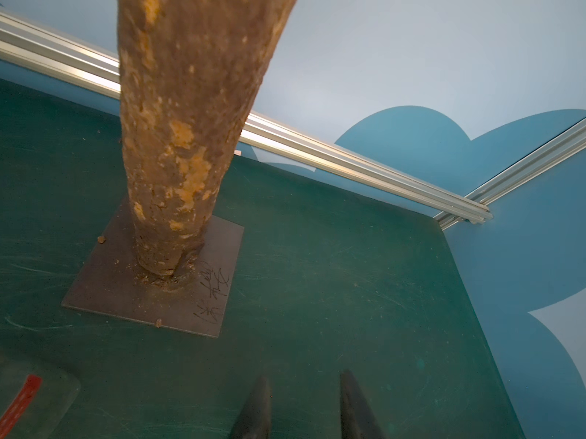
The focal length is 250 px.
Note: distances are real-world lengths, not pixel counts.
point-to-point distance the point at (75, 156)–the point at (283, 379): 33.6 cm
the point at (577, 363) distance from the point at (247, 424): 62.5 cm
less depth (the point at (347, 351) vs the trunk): the trunk
